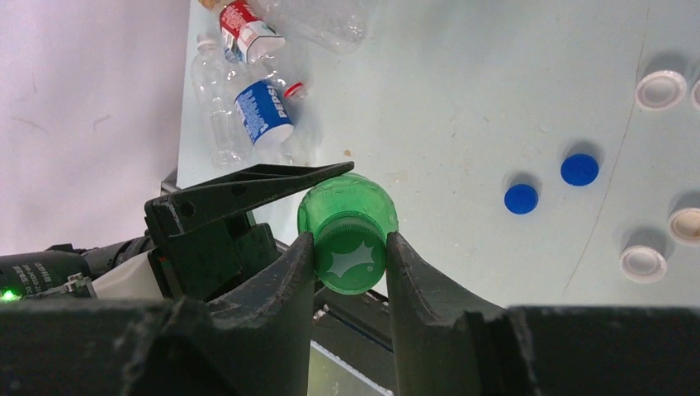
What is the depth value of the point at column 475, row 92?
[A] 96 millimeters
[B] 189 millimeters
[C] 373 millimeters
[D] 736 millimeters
[C]
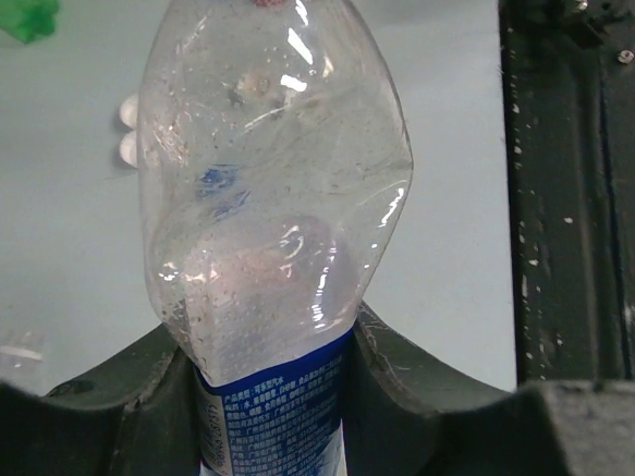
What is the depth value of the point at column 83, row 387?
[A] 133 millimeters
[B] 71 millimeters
[B]
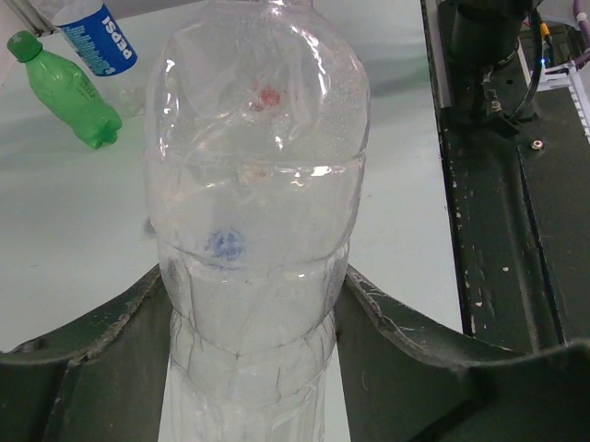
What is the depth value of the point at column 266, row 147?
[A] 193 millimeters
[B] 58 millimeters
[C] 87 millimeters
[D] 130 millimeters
[C]
